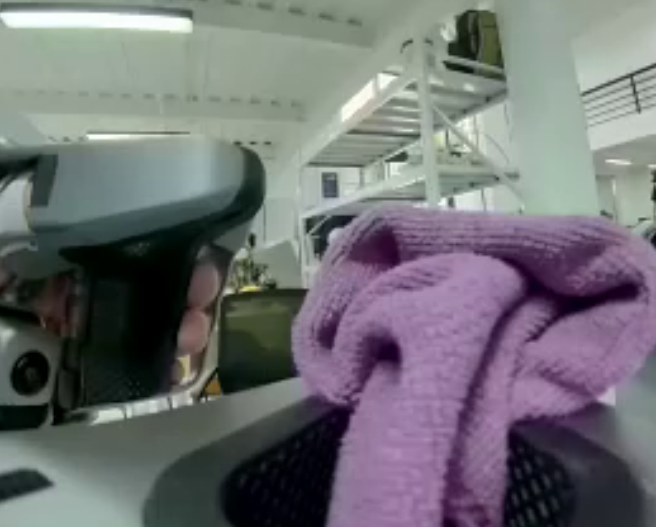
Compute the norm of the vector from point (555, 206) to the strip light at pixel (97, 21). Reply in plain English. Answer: Straight line: 2.53 meters.
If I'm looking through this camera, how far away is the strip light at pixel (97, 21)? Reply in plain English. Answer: Maybe 1.81 meters.
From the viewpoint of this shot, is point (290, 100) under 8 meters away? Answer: Yes.
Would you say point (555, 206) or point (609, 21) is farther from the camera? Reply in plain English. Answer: That's point (609, 21).
